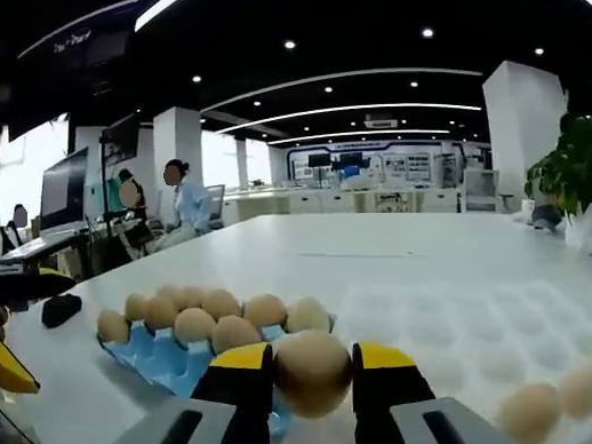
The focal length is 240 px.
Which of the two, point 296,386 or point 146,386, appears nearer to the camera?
point 296,386

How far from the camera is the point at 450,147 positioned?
495.9 centimetres

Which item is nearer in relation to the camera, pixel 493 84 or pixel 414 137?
pixel 493 84

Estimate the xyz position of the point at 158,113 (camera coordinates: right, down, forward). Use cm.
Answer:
(-280.4, -218.8, 395.1)

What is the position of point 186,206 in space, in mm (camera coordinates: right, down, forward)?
(-1047, -154, 2148)

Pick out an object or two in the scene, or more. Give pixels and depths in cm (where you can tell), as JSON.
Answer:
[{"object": "white tray", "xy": [480, 337]}, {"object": "white table", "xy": [400, 256], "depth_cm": 47.0}, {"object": "blue egg tray", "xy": [159, 362], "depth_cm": 16.6}]

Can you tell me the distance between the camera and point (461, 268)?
1.200ft

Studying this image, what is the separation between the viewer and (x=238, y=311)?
23.6 cm

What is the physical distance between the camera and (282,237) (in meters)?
0.750

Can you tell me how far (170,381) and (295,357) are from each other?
11.5cm

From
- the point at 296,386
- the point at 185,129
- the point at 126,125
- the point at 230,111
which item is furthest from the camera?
the point at 230,111

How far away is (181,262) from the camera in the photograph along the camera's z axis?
0.546m

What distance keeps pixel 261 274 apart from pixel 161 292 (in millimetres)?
212

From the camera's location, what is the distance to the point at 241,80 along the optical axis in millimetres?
3656

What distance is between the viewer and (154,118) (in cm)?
395.9

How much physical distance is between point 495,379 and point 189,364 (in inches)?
10.21

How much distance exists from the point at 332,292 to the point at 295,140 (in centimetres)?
603.1

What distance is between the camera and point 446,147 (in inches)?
197.36
